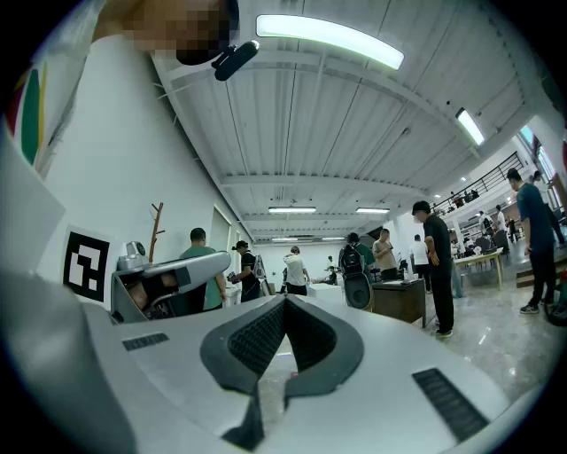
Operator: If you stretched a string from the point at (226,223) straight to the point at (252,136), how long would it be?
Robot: 2.69 m.
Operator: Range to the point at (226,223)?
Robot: 3.74 m.
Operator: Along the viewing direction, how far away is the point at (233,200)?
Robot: 3.28 m.
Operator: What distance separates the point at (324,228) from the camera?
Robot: 5.72 m.
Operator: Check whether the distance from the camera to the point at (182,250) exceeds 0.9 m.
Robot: Yes.
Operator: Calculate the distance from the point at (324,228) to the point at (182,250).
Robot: 5.24 m.
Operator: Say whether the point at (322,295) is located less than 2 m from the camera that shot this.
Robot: No.
